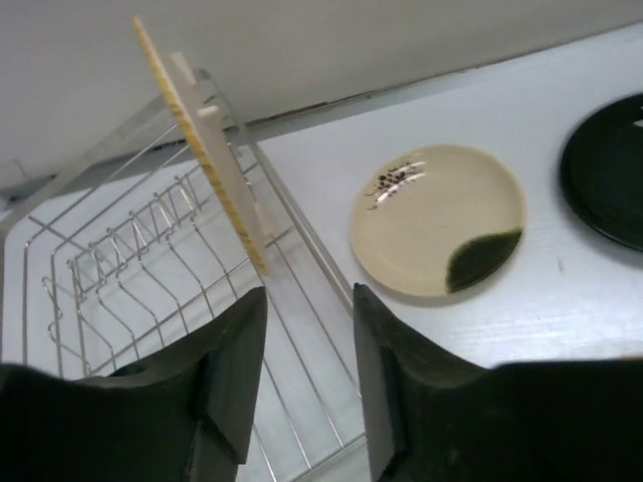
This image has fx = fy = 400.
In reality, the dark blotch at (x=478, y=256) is 3 cm wide.
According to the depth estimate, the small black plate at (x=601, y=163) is 31 cm from the camera.
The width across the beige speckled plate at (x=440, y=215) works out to 15 cm.
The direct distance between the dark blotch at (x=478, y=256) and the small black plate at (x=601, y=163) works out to 12 cm.
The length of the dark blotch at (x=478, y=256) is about 7 cm.
